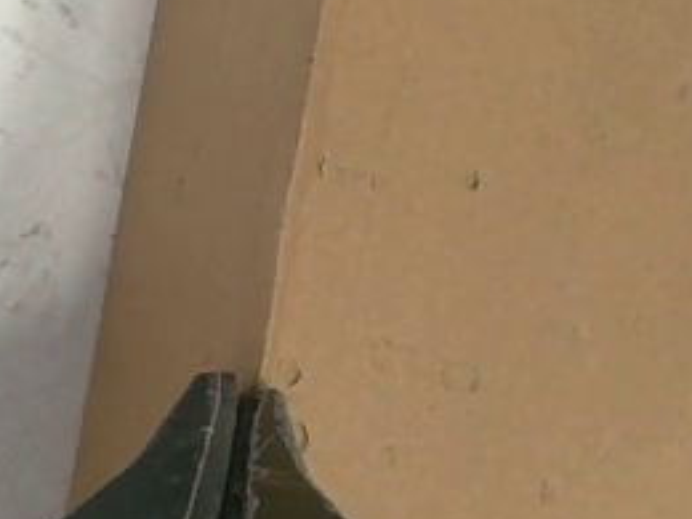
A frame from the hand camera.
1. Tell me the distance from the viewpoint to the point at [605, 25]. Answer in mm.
Its depth is about 216 mm.
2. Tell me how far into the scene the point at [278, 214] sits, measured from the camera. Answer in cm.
Estimated at 16.3 cm.
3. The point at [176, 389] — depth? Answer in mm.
It's about 172 mm away.
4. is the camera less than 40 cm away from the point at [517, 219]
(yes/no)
Yes
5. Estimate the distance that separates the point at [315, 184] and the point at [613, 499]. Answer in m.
I'd say 0.099 m.
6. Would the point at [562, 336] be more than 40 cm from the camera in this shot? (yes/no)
No
